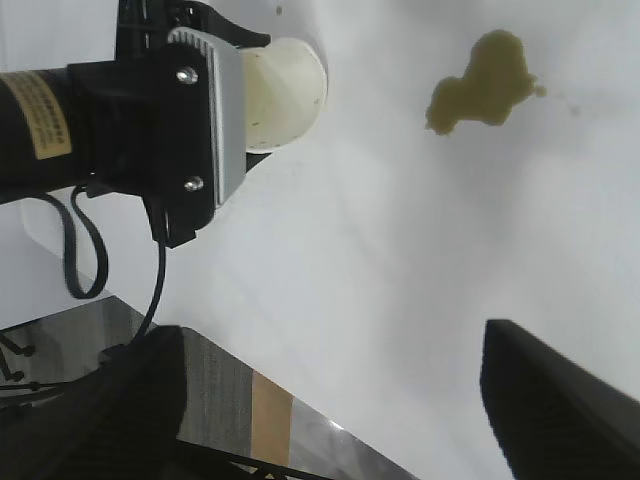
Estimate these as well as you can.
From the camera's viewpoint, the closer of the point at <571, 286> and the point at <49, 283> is the point at <571, 286>.
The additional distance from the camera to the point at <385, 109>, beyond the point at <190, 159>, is 5.5 in.
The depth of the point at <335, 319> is 15.9 in.
